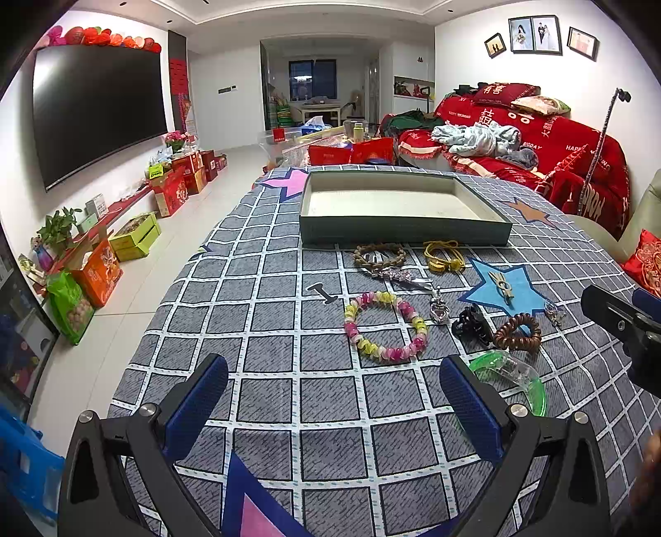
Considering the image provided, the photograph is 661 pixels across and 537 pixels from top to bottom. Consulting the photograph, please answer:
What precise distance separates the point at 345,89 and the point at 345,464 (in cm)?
643.0

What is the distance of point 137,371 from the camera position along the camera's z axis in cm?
16.0

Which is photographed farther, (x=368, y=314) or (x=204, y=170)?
(x=204, y=170)

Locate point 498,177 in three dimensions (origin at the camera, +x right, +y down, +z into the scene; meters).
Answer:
(0.914, -0.583, 1.106)

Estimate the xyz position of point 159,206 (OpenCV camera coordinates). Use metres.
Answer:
(-1.509, -0.662, 1.769)

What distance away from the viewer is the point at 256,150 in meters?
3.879

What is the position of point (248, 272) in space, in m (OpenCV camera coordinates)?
(-0.092, -0.011, 0.264)

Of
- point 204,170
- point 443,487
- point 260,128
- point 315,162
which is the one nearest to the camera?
point 443,487

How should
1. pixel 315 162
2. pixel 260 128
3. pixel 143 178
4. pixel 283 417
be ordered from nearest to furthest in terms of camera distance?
pixel 283 417 < pixel 315 162 < pixel 143 178 < pixel 260 128

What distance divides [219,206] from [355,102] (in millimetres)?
4857

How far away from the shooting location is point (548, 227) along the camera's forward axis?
1.201 ft

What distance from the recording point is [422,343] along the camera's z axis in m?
0.182

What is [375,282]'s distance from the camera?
24.6 centimetres

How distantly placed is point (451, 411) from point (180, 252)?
1638 millimetres

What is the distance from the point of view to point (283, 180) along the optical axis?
0.516 meters

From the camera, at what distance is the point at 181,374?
0.166 m

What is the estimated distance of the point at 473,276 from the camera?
251mm

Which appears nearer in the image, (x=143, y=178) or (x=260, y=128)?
(x=143, y=178)

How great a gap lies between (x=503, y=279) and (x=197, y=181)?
272.2cm

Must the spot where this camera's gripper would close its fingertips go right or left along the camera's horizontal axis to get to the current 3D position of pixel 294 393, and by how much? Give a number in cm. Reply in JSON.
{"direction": "left", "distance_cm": 2.6}

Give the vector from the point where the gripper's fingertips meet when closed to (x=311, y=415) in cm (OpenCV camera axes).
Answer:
(-1.4, 4.9, 1.5)

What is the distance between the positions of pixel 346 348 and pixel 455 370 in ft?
0.347

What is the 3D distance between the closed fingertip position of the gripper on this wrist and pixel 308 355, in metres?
0.058

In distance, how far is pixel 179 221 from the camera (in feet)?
5.716

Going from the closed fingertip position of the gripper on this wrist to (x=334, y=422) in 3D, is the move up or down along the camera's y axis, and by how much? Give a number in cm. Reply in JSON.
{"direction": "down", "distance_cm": 5.2}

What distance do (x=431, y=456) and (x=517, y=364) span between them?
94mm

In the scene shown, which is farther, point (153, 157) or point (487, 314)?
point (153, 157)
